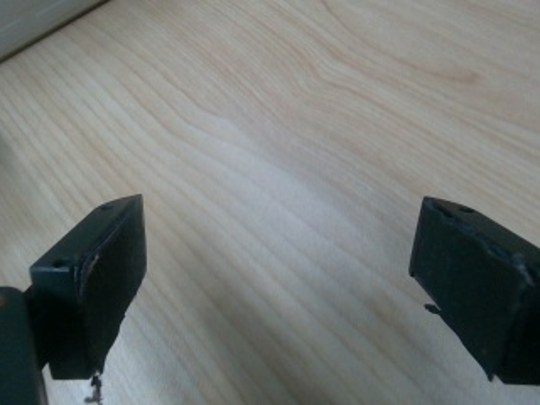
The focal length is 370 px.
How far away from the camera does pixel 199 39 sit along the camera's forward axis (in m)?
0.191

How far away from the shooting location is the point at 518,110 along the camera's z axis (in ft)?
0.524

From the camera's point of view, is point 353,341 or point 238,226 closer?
point 353,341

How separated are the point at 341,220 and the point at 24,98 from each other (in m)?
0.166

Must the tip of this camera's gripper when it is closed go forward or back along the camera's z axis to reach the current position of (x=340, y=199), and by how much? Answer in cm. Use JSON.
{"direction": "forward", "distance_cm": 2.8}

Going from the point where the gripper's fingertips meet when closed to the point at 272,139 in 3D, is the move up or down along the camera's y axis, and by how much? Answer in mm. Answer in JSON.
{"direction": "up", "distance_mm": 33}

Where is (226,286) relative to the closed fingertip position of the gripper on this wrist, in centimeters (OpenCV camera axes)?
(-1.5, 2.2, 1.3)

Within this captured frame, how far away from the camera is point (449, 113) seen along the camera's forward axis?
6.31 inches

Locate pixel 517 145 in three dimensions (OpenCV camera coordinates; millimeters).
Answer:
(97, -22, 151)

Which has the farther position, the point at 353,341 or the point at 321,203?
the point at 321,203

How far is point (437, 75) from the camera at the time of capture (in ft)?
0.563

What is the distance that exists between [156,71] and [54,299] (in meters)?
0.147

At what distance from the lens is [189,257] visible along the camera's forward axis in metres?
0.131

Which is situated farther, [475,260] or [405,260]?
[405,260]

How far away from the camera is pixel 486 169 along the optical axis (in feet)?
0.479

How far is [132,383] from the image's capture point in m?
0.111

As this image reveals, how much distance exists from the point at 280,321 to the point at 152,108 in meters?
0.112

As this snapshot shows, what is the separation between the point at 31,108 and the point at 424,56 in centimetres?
19.2

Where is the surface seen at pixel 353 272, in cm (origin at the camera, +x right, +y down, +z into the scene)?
(2.8, 2.4, 12.7)

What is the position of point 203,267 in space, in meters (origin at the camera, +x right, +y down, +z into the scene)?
(-0.024, 0.023, 0.129)

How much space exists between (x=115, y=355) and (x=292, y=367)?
0.187ft

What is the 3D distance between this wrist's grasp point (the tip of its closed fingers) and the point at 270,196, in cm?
3.1

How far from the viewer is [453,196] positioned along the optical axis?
14.1cm

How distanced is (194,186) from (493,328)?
10.8cm

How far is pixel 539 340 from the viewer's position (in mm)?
68

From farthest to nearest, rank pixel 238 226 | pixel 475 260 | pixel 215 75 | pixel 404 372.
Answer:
pixel 215 75
pixel 238 226
pixel 404 372
pixel 475 260

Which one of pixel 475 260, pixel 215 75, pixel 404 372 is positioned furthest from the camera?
pixel 215 75
